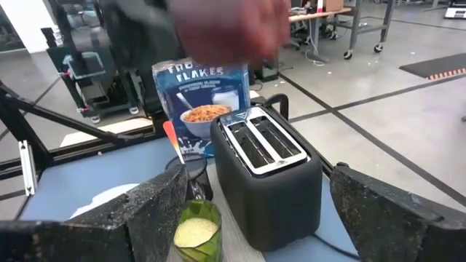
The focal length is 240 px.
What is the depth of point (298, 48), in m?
4.01
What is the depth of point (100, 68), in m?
2.39
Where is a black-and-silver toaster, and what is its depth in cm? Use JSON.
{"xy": [267, 160], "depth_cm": 35.5}
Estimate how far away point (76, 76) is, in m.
2.34
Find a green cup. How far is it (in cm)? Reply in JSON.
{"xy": [199, 208], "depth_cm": 39.8}
